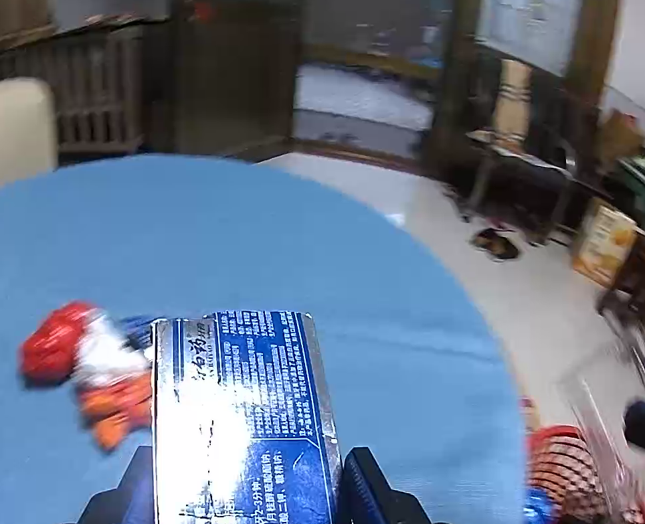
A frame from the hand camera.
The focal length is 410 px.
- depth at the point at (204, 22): 163 centimetres
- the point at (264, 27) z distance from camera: 197 centimetres
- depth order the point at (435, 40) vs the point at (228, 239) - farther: the point at (435, 40)
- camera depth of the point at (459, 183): 273 centimetres
